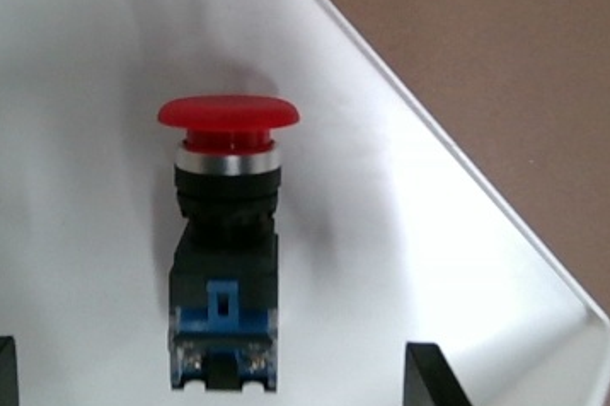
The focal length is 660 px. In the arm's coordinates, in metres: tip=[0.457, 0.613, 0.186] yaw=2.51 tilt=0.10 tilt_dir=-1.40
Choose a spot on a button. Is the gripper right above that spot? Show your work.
Button: pixel (222, 234)
Going straight down, the gripper lands at: (222, 337)
Gap right in the image ≈ 0.001 m
Gap up in the image ≈ 0.028 m
Image right, in the arm's axes = (cos(yaw), sin(yaw)) = (cos(2.51), sin(2.51)) = (-0.807, 0.590)
Image up, in the arm's axes = (-sin(yaw), cos(yaw)) = (-0.590, -0.807)
Move = gap right · image right + gap up · image up = 0.001 · (-0.807, 0.590) + 0.028 · (-0.590, -0.807) = (-0.017, -0.022) m
Goal = tip + move = (0.457, 0.613) + (-0.017, -0.022) = (0.440, 0.591) m
Length of the move = √((-0.017)² + (-0.022)²) = 0.028 m
Lined up (within 0.02 m)? 0.028 ≥ 0.02, so no
